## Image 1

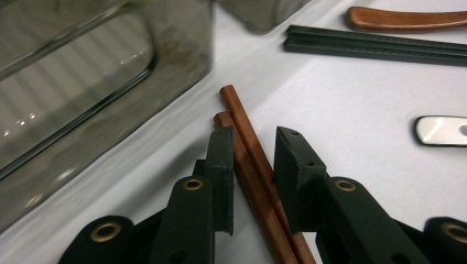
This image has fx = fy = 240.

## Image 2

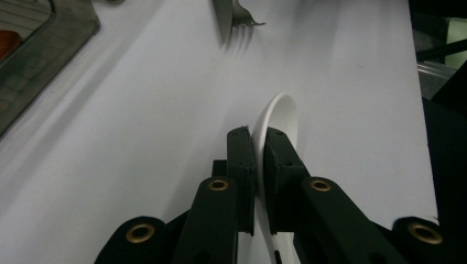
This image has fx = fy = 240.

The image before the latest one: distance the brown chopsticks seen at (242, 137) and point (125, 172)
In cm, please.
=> Roughly 5.7 cm in a straight line.
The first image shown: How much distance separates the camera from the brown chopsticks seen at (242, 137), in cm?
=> About 10.2 cm from the camera.
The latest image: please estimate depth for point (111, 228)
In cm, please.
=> Estimated at 12.4 cm.
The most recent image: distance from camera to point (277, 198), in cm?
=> The depth is 7.4 cm.
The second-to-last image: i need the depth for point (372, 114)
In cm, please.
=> Roughly 13.1 cm from the viewpoint.
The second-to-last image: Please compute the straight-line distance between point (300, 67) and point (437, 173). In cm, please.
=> Approximately 8.9 cm.
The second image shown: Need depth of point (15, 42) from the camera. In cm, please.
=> About 14.8 cm from the camera.
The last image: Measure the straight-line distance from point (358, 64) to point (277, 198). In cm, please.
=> It's about 17.1 cm.
